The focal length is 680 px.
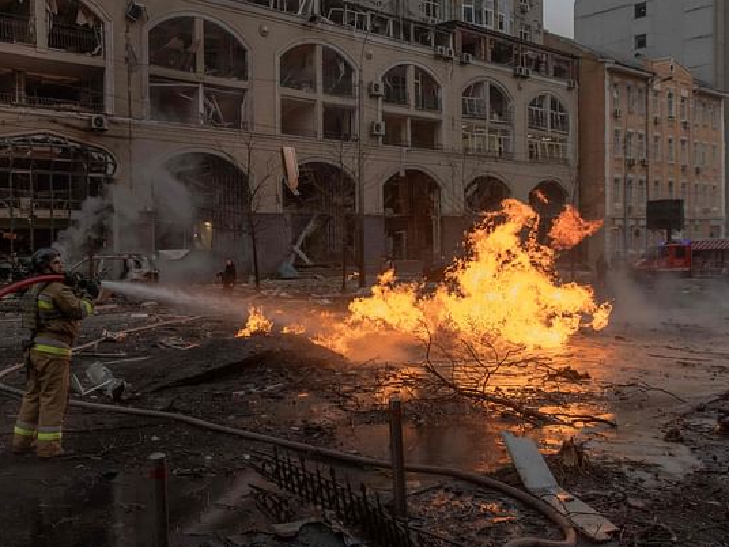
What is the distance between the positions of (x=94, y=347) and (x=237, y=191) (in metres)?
23.5

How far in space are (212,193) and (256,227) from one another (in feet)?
10.3

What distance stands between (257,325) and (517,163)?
1542 inches

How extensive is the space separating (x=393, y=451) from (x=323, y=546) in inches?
34.1

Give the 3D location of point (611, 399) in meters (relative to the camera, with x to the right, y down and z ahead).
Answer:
(3.49, 1.78, 10.08)

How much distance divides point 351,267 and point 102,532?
34090 millimetres

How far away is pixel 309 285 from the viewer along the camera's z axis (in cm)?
3018

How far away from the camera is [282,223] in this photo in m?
36.0

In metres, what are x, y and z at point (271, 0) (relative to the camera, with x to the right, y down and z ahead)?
(-5.07, -14.80, 35.91)

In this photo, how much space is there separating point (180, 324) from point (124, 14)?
19.5 meters

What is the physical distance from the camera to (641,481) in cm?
651

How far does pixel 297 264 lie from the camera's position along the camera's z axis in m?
37.7

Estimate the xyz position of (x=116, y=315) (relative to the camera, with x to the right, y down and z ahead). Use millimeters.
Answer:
(-7233, 1212, 19116)

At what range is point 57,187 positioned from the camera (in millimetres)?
29845

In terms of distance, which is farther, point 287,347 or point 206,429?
point 287,347

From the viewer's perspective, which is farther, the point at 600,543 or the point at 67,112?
the point at 67,112

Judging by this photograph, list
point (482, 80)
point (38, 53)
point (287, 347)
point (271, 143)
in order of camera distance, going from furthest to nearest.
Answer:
point (482, 80), point (271, 143), point (38, 53), point (287, 347)

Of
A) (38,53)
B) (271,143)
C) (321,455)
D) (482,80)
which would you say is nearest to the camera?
(321,455)

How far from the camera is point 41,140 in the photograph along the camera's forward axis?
2719 cm

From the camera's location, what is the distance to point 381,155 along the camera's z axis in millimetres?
41162

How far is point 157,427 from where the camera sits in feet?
25.4

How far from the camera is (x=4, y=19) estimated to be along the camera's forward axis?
28.1 m

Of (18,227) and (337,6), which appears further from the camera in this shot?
(337,6)
